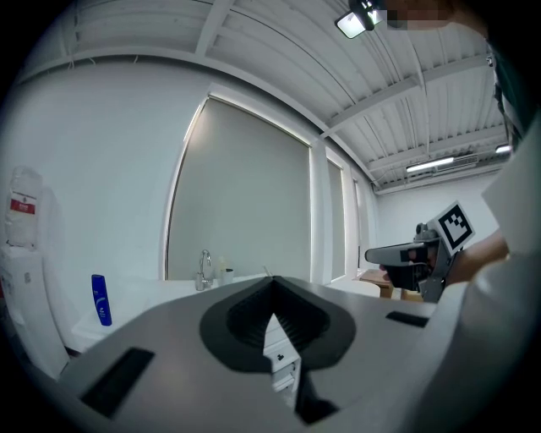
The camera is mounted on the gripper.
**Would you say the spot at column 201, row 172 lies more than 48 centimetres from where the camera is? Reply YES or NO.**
YES

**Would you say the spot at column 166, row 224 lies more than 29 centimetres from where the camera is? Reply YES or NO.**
YES

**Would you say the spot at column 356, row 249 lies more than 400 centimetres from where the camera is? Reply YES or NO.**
NO

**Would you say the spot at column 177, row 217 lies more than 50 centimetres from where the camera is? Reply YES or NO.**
YES

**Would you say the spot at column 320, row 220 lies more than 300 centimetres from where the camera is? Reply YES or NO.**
NO

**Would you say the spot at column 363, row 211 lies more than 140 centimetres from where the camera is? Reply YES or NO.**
YES

